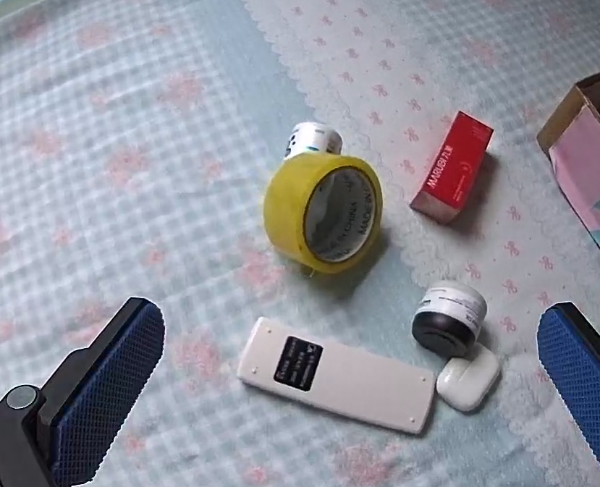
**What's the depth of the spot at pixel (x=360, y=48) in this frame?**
That's 478 millimeters.

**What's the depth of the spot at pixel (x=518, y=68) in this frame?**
That's 475 millimeters.

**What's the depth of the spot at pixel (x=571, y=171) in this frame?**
That's 404 millimeters.

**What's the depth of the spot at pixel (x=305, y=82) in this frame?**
That's 459 millimeters.

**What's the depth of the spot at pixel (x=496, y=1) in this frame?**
That's 519 millimeters.

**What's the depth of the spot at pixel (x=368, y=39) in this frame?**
That's 484 millimeters.

